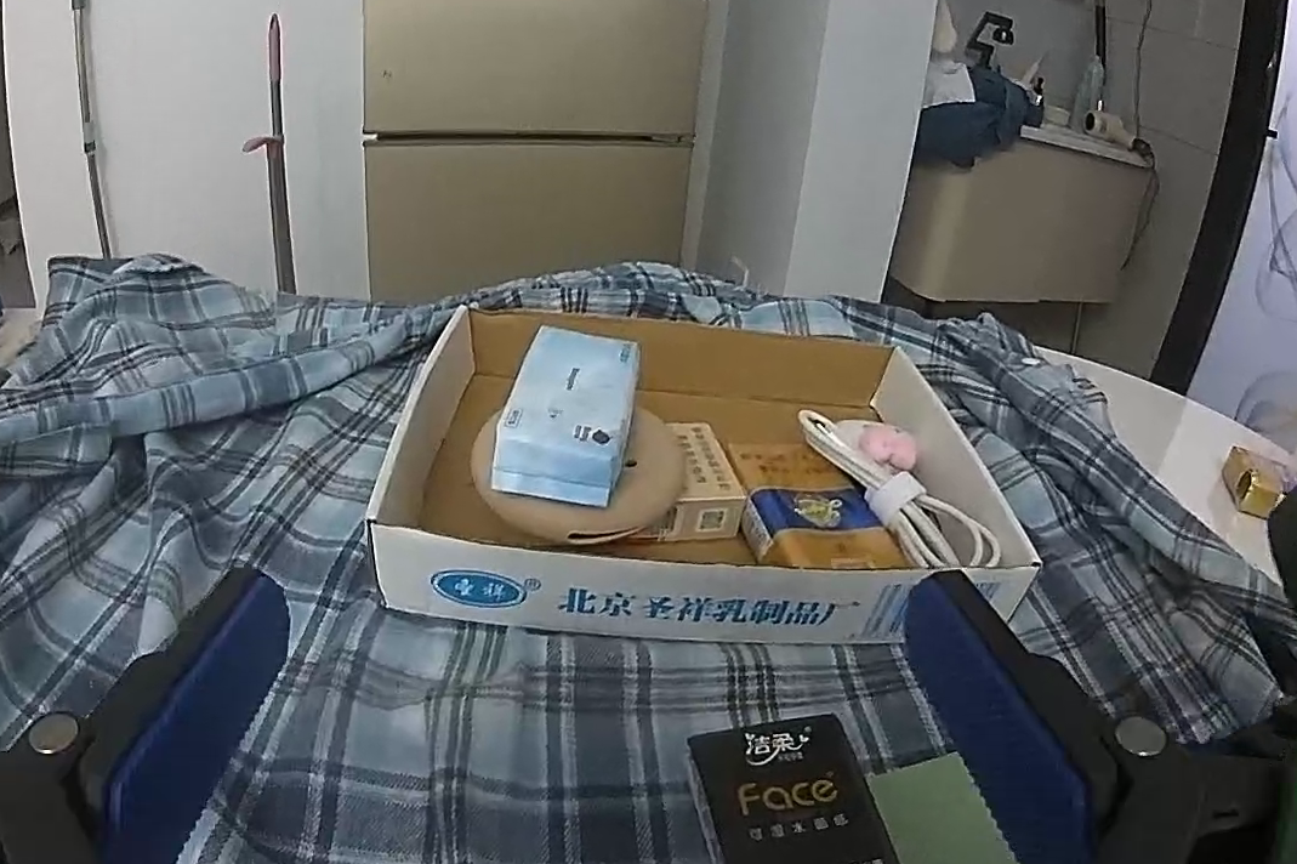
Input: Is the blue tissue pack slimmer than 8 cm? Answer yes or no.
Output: Yes
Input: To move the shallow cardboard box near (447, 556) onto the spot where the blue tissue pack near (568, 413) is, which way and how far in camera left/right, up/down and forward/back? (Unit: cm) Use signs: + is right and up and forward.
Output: 3.8, 4.4, 2.9
